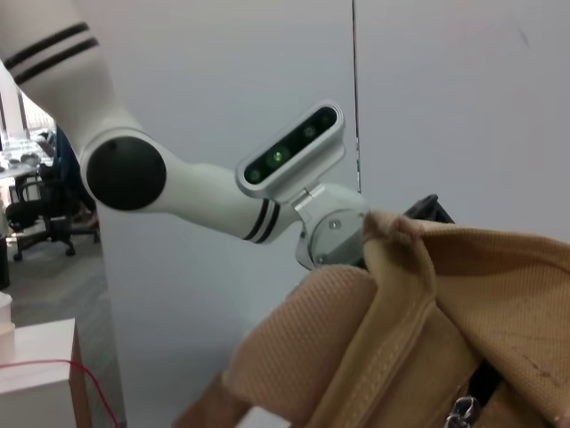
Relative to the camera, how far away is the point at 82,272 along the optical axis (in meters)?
3.42

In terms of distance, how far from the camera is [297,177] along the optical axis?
1.336 ft

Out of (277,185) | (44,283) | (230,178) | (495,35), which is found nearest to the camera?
(277,185)

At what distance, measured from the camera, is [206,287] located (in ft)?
2.77

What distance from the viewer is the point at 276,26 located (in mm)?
760

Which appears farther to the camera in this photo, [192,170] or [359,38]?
[359,38]

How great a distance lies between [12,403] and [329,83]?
0.89m

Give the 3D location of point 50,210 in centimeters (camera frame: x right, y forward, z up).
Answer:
(-183.8, 415.2, 3.4)

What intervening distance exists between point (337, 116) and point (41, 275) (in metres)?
3.44

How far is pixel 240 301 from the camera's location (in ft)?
2.78

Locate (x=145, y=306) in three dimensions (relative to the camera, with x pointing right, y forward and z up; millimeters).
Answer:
(-231, 860, -144)

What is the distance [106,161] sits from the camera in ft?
1.42

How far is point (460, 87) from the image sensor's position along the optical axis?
77.0 cm

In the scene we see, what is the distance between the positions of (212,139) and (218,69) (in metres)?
0.10

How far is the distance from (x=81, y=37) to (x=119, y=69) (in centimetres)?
37.2

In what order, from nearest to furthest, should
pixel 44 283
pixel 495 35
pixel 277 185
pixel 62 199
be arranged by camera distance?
pixel 277 185 < pixel 495 35 < pixel 44 283 < pixel 62 199

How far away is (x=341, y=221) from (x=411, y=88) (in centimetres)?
43.5

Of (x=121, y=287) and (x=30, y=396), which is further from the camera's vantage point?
(x=30, y=396)

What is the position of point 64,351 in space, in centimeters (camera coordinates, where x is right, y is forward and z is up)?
(-52.2, 125.4, -31.4)

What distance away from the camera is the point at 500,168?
794 mm

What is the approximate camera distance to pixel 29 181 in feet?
13.37

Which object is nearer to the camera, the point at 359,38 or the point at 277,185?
the point at 277,185

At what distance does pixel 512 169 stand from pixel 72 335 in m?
1.08
